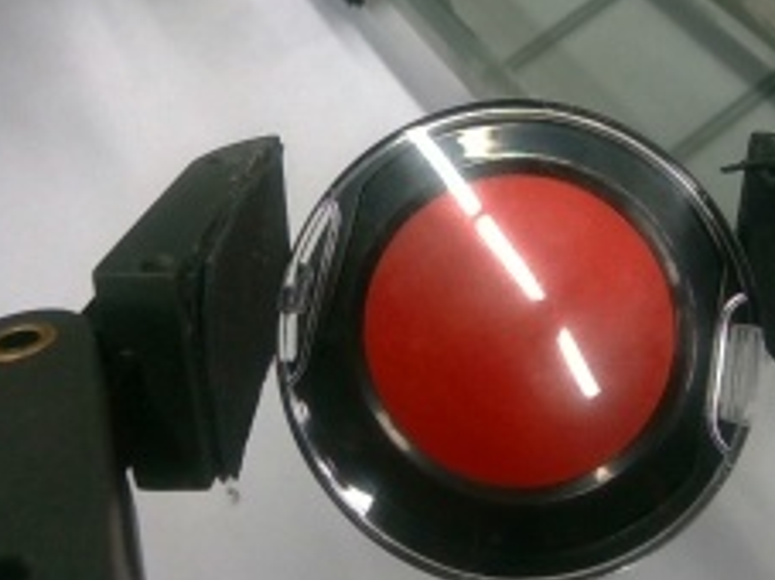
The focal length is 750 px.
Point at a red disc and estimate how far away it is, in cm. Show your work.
Pixel: (517, 298)
Opposite edges: (520, 175), (520, 486)
Size in the image = 486 - 175 = 311 px
True size ~ 3.5 cm
Depth = focal length * true size / size in the image = 750 * 3.5 / 311 = 8.4 cm
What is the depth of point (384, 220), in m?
0.09
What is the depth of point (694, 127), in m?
0.18
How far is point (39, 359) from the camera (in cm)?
6.3
